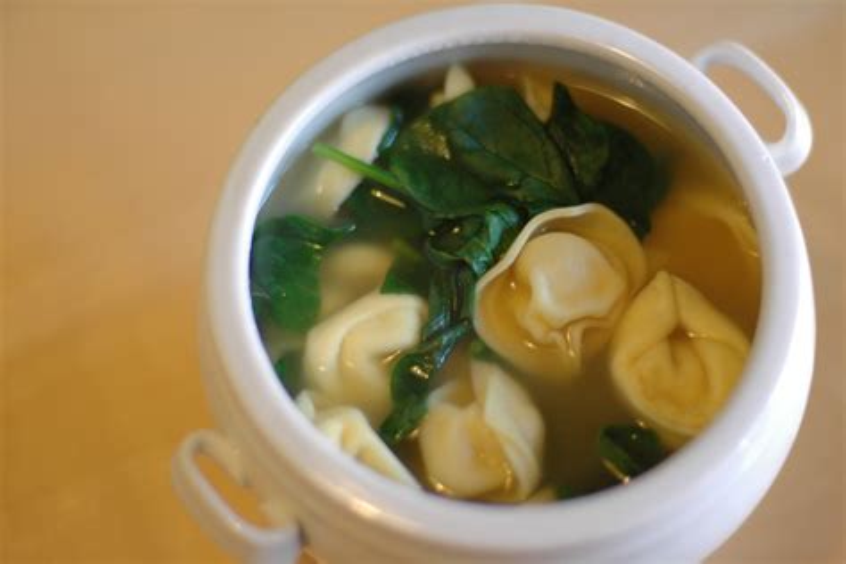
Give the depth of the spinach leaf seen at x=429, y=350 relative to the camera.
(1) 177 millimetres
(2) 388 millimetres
2
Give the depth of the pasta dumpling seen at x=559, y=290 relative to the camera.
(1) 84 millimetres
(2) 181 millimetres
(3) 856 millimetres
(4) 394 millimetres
4
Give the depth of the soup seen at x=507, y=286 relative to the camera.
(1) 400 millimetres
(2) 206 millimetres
1
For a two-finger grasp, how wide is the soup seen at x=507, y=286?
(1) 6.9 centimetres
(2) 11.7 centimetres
2
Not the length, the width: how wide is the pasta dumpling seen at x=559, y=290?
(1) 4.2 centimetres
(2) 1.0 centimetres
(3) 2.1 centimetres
1
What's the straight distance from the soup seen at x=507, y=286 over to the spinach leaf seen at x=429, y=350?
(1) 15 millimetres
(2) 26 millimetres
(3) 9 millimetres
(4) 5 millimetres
2
